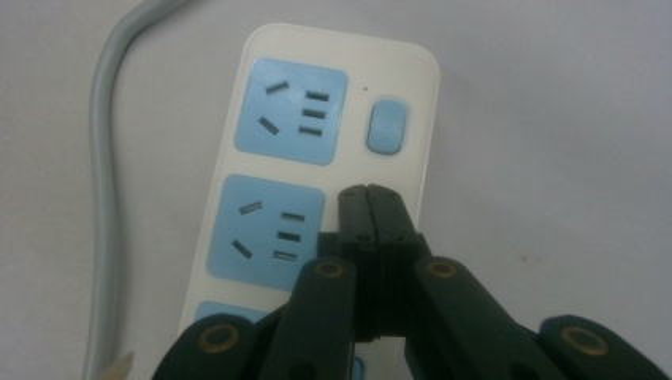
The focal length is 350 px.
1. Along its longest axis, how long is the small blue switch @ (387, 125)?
19 mm
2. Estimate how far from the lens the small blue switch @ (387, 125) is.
115 mm
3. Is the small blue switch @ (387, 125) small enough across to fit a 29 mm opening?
yes
